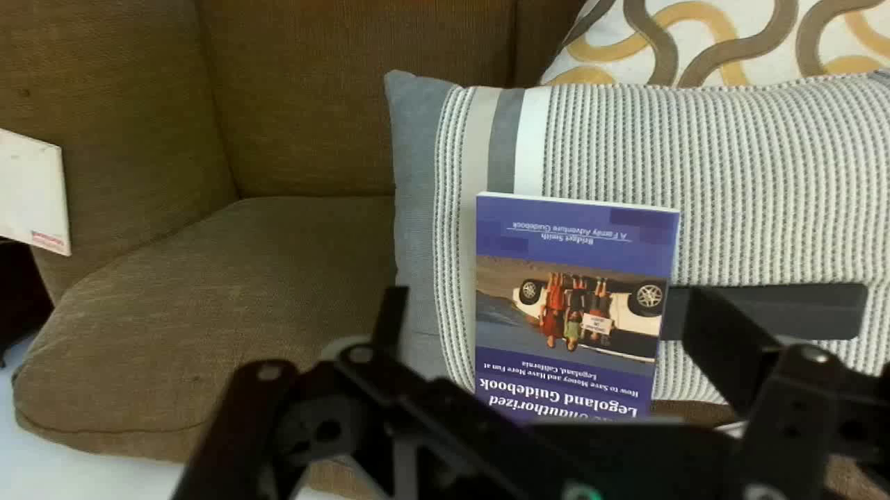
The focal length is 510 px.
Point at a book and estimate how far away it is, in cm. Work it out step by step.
Pixel: (573, 254)
Endpoints: (476, 305), (661, 321)
Span in pixels = sqrt((661 - 476)**2 + (321 - 305)**2) = 186 px
True span ~ 15.3 cm
Distance = focal length * true span / span in pixels = 510 * 15.3 / 186 = 42.0 cm
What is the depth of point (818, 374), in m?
0.108
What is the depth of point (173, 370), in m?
0.772
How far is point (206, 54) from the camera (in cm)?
95.1
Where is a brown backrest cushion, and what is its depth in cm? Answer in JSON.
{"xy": [103, 70], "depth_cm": 79.7}
